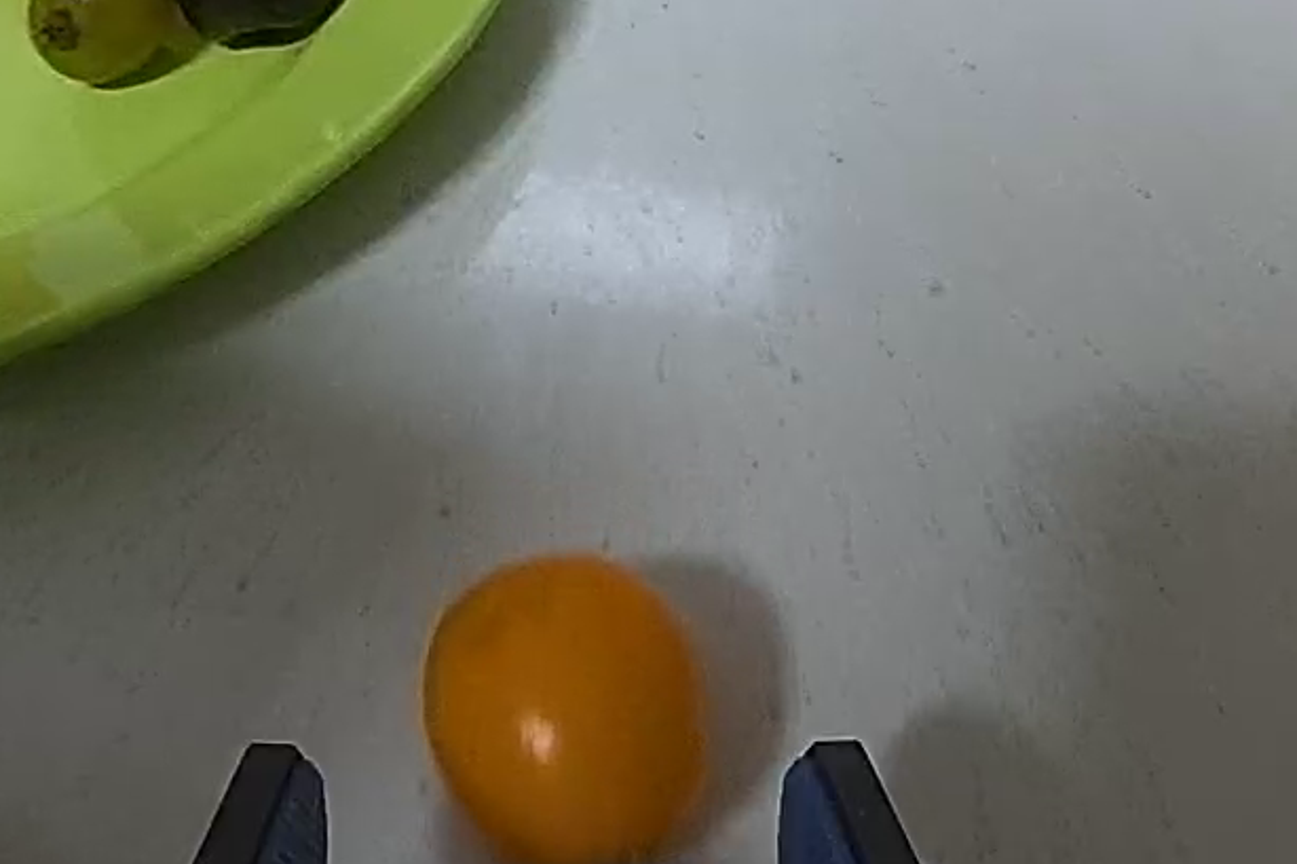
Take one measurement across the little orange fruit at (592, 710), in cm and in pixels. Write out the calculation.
Actual size ≈ 3.0 cm
Endpoints: (432, 754), (705, 679)
Size in the image = √((705 − 432)² + (754 − 679)²) = 283 px
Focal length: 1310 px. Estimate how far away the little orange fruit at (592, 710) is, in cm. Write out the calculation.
Depth = focal length × actual size ÷ size in the image = 1310 × 3.0 ÷ 283 = 13.9 cm
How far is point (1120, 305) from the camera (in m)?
0.18
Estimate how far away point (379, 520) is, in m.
0.17
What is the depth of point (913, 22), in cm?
22.5
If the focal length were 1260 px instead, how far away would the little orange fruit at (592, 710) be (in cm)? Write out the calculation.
Depth = focal length × actual size ÷ size in the image = 1260 × 3.0 ÷ 283 = 13.4 cm
